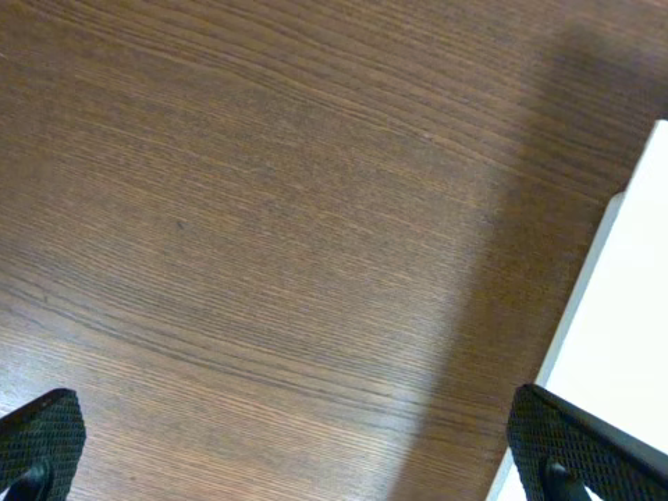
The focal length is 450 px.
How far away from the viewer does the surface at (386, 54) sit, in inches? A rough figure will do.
10 inches.

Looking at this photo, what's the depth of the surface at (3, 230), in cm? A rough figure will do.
24 centimeters.

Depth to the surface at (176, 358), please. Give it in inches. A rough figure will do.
10 inches.

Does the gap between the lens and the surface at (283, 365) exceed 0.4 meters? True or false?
False.

